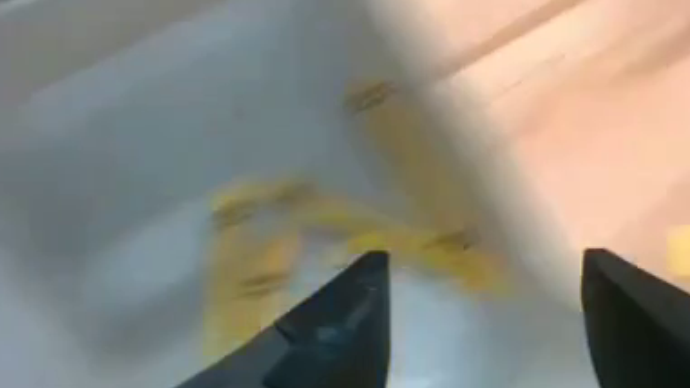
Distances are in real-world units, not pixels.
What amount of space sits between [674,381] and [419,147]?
0.159 meters

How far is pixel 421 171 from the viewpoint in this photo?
0.220 metres

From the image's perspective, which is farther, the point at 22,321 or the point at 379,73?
the point at 379,73

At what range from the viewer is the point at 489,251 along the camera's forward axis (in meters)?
0.219

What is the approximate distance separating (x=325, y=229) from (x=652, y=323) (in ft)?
0.486

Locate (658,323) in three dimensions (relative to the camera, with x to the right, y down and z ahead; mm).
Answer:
(41, 17, 71)

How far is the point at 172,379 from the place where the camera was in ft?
0.661

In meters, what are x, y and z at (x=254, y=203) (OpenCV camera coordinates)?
(-0.030, 0.003, 0.208)

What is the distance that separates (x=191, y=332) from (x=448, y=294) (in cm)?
8.9

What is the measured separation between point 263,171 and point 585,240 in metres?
0.129

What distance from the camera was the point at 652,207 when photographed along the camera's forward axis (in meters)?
0.232

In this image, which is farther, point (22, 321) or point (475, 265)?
point (475, 265)

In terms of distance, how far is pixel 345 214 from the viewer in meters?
0.214

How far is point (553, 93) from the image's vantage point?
23.3 centimetres

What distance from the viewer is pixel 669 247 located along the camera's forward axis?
230 millimetres

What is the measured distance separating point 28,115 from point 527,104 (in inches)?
6.93

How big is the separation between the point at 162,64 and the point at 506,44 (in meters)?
0.131

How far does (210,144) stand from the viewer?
214 millimetres

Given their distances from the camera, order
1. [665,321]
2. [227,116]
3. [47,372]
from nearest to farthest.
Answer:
[665,321]
[47,372]
[227,116]

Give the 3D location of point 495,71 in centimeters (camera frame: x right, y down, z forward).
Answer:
(6.1, -5.0, 23.1)

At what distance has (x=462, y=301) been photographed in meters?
0.217

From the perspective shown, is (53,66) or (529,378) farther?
(529,378)

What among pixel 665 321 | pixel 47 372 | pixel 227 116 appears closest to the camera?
pixel 665 321
